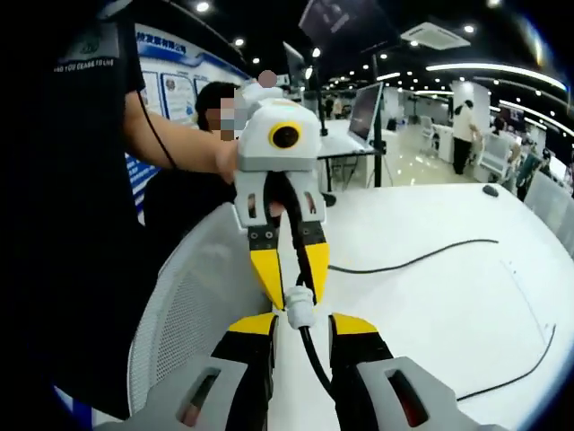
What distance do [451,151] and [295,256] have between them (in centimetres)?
421.6

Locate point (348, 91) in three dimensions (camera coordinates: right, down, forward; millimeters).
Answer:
(1554, -3892, 4444)

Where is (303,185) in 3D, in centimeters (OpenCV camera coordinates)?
(0.8, -3.7, 18.0)

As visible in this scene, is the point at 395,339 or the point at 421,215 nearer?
the point at 395,339

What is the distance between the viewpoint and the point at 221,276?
0.293 meters

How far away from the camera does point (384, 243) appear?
41.1cm

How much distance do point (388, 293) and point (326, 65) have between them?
5858 mm

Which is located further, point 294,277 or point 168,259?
point 294,277

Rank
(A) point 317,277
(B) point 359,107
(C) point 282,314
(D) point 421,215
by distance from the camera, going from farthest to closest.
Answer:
(B) point 359,107 → (D) point 421,215 → (C) point 282,314 → (A) point 317,277

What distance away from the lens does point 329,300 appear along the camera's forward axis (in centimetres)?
31.6

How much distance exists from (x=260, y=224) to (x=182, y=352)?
0.199 m

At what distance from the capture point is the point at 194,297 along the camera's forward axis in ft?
0.769

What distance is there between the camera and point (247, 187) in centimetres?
16.7

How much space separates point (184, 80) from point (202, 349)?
8.406ft

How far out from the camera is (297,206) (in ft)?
0.577

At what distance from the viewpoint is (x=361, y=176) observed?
2.182 meters

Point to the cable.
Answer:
(311,355)

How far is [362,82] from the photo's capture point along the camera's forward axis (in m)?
4.253
